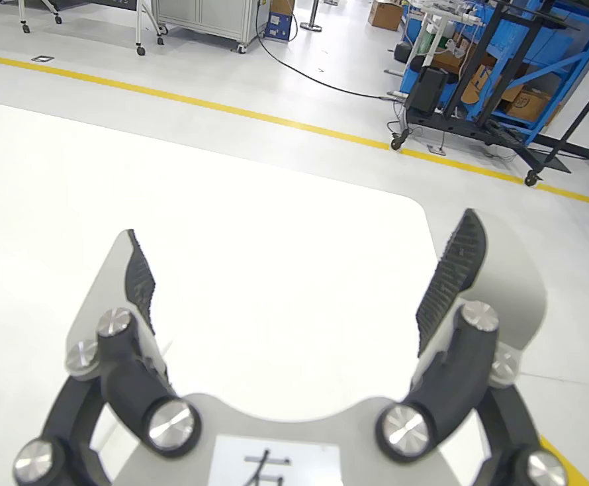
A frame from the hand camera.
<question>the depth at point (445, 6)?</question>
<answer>About 2179 millimeters.</answer>
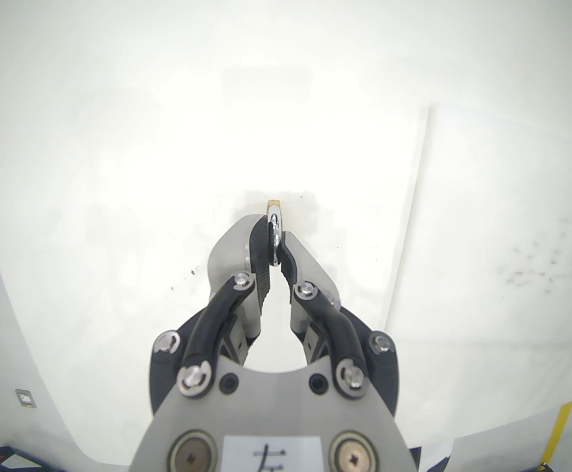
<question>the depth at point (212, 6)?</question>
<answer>About 148 millimeters.</answer>
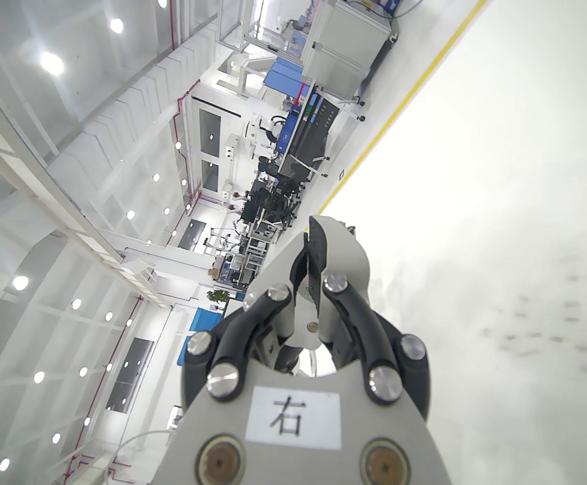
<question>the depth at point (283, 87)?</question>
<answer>About 3962 millimeters.</answer>
